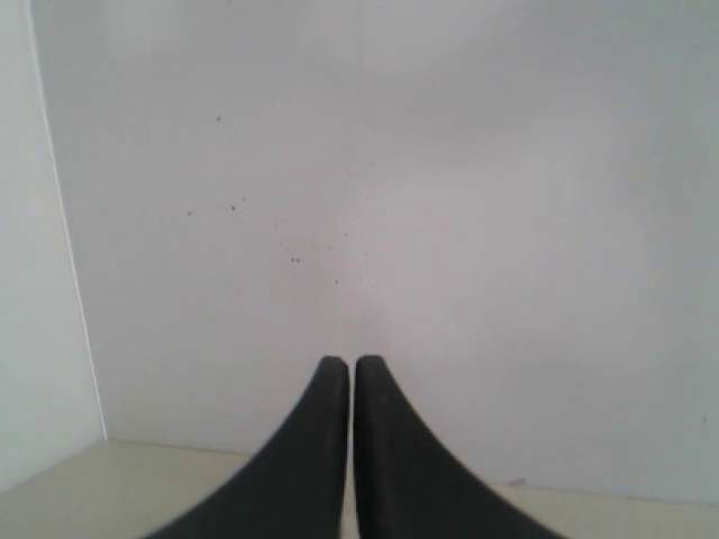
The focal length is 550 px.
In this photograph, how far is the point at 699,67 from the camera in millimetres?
594

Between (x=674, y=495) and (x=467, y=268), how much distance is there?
35.8 centimetres

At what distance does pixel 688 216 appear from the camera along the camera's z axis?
618 millimetres

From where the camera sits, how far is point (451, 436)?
775 mm

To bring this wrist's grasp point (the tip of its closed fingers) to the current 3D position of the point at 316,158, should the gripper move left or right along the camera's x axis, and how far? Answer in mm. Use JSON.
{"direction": "left", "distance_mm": 60}

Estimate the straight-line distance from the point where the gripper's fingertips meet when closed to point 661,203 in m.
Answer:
0.62

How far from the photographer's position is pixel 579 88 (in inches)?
25.41

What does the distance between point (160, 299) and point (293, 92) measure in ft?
1.45

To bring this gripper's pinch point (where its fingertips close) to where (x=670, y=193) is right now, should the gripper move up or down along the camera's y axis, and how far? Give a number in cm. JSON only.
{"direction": "up", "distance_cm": 9.1}

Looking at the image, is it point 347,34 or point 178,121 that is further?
point 178,121

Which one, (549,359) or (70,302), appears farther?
(70,302)

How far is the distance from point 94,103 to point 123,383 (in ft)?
1.68

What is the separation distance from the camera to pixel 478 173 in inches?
27.84

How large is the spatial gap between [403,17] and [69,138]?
25.77 inches

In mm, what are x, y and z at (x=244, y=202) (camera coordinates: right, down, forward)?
(-178, -69, 867)

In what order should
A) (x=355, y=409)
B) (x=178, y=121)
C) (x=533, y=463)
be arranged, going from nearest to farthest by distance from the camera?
(x=355, y=409), (x=533, y=463), (x=178, y=121)

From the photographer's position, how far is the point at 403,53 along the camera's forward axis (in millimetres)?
726

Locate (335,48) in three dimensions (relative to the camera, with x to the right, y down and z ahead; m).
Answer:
(-0.031, -0.272, 0.764)

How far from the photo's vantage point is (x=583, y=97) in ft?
2.12

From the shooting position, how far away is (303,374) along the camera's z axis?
2.845 feet

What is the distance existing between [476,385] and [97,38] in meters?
0.83

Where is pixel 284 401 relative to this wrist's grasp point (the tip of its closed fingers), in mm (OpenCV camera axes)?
(-117, 217, 771)

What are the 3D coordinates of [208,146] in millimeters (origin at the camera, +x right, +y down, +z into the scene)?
(-237, -159, 880)

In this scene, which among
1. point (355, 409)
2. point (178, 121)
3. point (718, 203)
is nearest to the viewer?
point (355, 409)

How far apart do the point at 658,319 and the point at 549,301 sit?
0.391 feet

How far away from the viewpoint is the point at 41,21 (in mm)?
986

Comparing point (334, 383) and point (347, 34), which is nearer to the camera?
point (334, 383)
